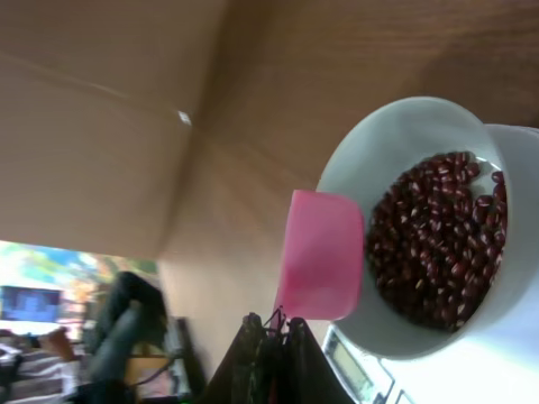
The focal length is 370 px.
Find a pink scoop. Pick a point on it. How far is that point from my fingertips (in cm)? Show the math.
Where the fingertips would meet: pixel (281, 334), depth ≈ 9.5 cm
Pink scoop: pixel (321, 265), depth ≈ 10.7 cm
Ahead = object depth − fingertip depth = 10.7 − 9.5 = 1.2 cm
Right of the fingertips ≈ 1.2 cm
Down from the fingertips ≈ -1.6 cm
Straight-line distance = √(ahead² + right² + down²) = √(1.2² + 1.2² + (-1.6)²) = 2.3 cm
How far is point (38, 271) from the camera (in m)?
2.23
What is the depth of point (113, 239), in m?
0.94
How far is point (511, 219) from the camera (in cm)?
11.9
